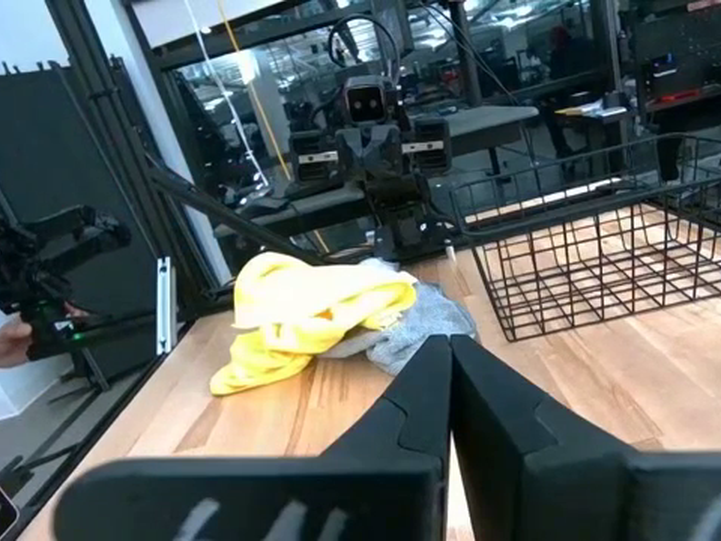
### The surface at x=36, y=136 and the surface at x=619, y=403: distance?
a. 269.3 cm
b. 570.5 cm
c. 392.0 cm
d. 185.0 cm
a

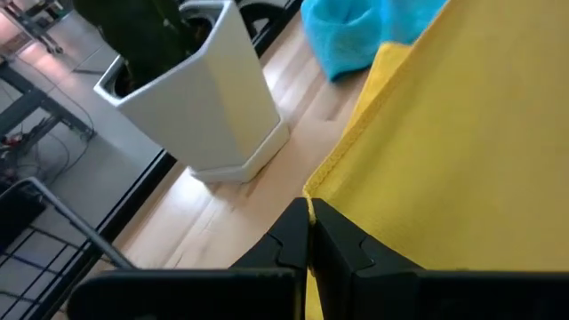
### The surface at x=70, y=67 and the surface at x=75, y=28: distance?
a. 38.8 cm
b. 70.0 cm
b

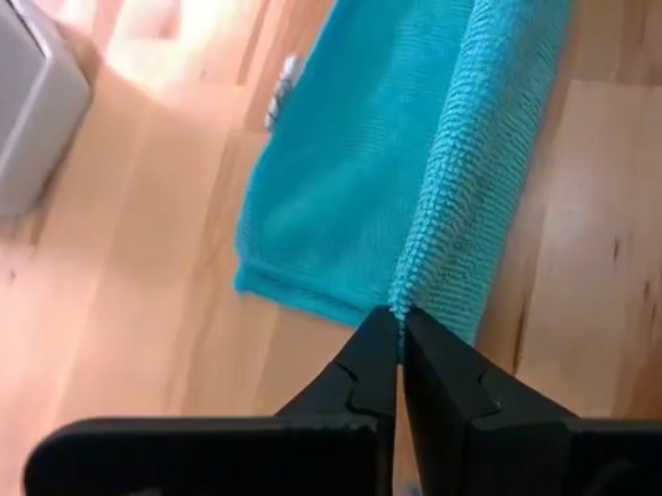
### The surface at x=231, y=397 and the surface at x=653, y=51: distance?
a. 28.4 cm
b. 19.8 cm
b

